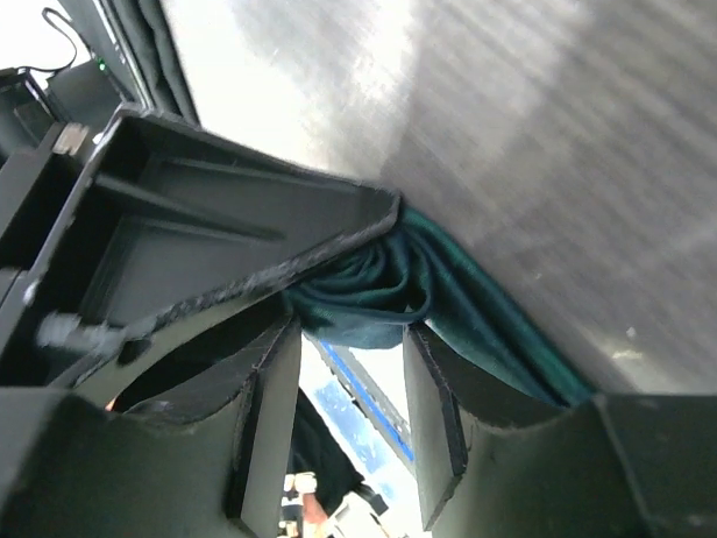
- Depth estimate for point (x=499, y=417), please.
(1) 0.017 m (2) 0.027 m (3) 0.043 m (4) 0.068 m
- (4)
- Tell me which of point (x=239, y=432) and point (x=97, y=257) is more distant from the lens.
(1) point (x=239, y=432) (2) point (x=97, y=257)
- (2)
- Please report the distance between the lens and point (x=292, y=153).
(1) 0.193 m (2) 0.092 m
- (1)
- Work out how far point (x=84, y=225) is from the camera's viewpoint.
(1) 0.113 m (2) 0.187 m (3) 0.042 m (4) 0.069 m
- (1)
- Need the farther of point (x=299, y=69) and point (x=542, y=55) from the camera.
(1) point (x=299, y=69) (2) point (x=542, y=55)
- (1)
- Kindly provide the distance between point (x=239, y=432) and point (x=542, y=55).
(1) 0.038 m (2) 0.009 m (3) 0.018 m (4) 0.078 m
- (4)
